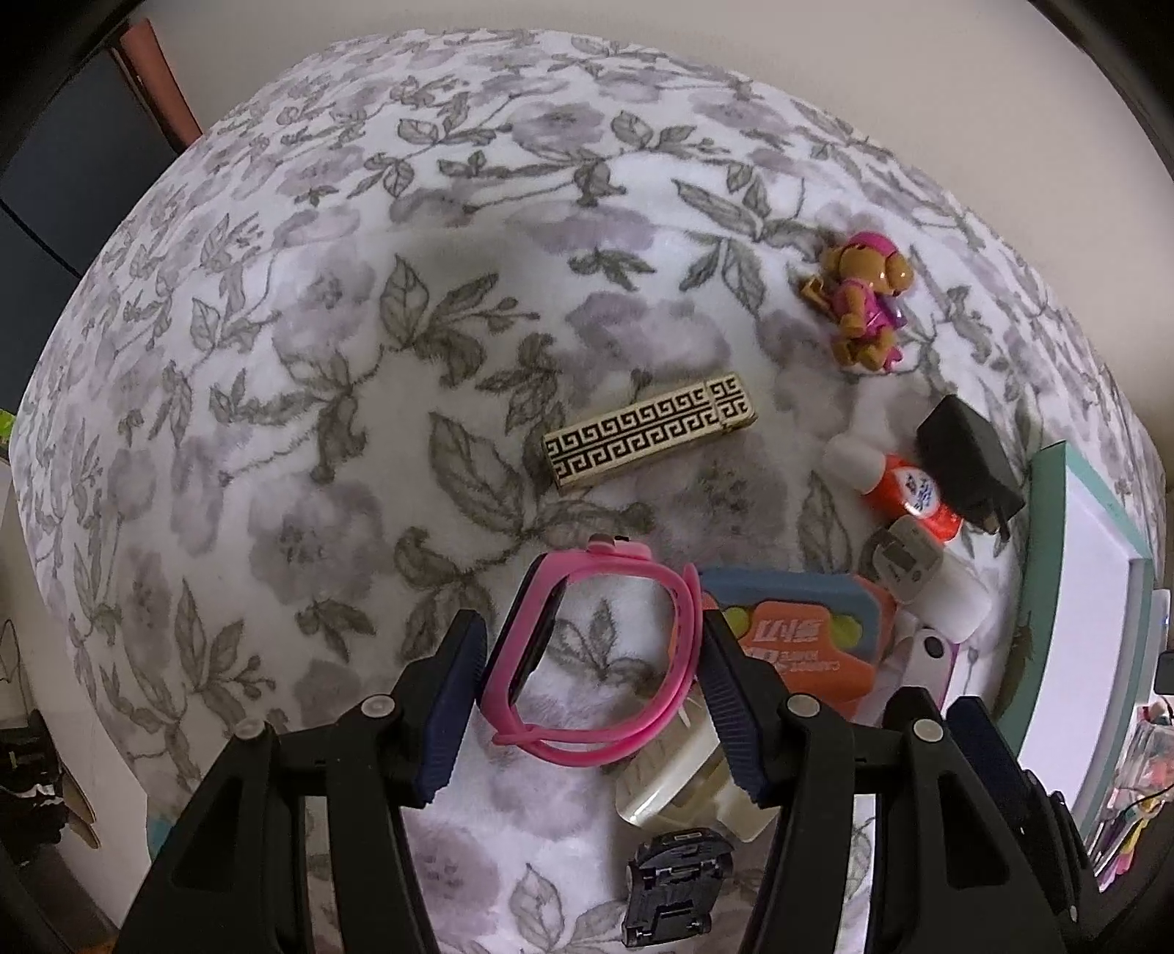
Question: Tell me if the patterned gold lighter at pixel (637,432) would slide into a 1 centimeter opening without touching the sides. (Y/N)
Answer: N

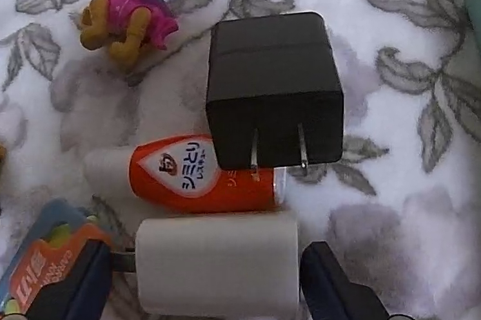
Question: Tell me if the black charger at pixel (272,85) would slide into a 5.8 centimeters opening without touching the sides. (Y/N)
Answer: Y

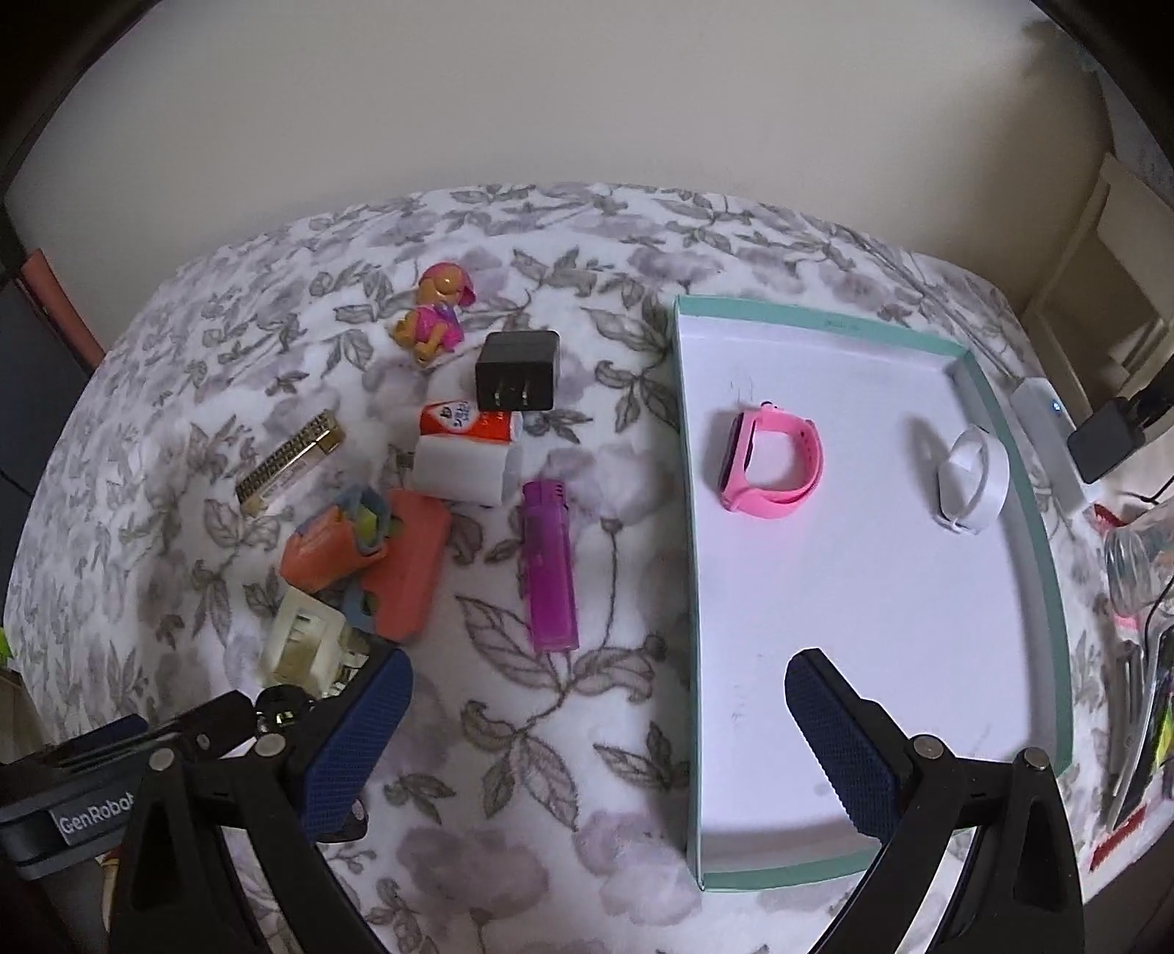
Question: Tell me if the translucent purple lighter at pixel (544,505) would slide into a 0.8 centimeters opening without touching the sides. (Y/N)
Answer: N

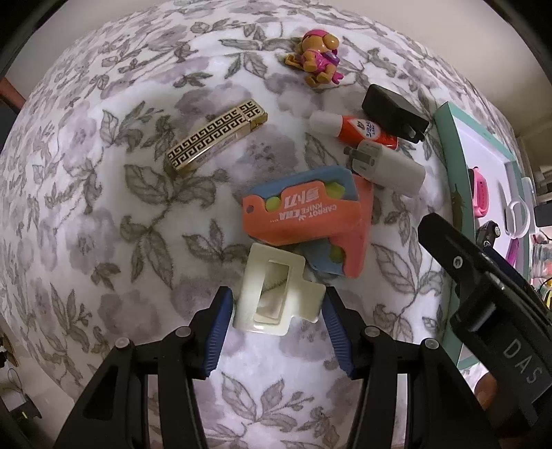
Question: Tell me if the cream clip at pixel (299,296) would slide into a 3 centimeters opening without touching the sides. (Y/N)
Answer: N

